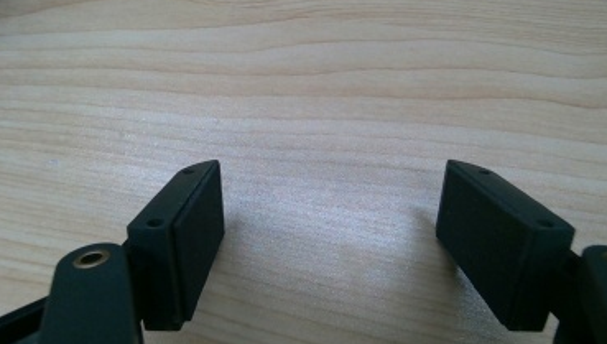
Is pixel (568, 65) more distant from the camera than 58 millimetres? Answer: Yep.
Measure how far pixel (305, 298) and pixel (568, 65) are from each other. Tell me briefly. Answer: About 134 millimetres, straight-line.
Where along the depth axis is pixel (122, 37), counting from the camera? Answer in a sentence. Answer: It's roughly 146 millimetres from the lens.
